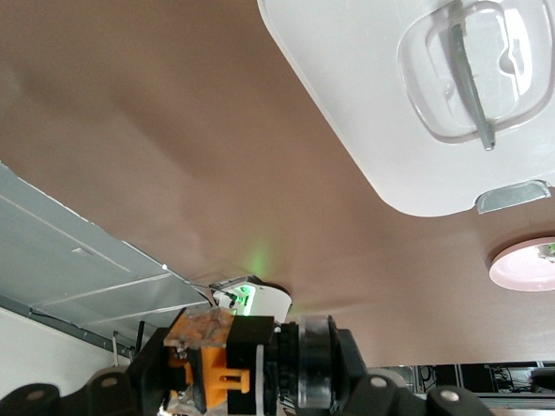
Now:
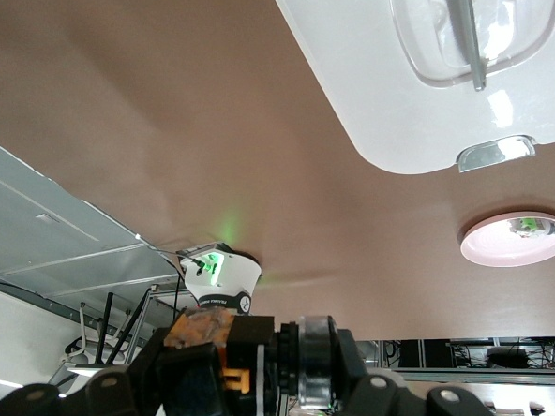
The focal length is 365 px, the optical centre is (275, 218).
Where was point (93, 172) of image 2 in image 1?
[132, 216]
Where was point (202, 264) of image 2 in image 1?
[234, 297]
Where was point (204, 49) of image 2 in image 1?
[234, 107]
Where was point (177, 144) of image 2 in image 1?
[210, 189]
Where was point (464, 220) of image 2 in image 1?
[491, 247]
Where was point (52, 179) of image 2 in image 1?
[95, 223]
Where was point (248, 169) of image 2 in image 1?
[277, 208]
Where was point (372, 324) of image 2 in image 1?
[404, 350]
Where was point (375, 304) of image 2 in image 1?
[406, 329]
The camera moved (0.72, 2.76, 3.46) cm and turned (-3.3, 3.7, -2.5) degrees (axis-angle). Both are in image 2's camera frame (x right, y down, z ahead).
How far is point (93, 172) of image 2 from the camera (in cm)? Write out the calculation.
Match in image 1: (132, 216)
Lens distortion: small
Without the rotation = (132, 216) rotated by (3.3, -3.7, 2.5) degrees = (104, 188)
Disparity in y = 188 − 172 = 16 px
Pixels from centre = 188 − 218 = -30 px
Depth = (focal length × move down − pixels from centre × move ahead) / disparity = (365 × 2.76 − (-30) × 3.46) / 16 = (1007.4 − (-103.8)) / 16 = 1111.2 / 16 = 69.5 cm
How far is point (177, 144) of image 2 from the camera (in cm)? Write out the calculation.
Match in image 1: (210, 189)
Lens distortion: small
Without the rotation = (210, 189) rotated by (3.3, -3.7, 2.5) degrees = (187, 164)
Disparity in y = 164 − 144 = 20 px
Pixels from centre = 164 − 218 = -54 px
Depth = (focal length × move down − pixels from centre × move ahead) / disparity = (365 × 2.76 − (-54) × 3.46) / 20 = (1007.4 − (-186.84)) / 20 = 1194.24 / 20 = 59.7 cm
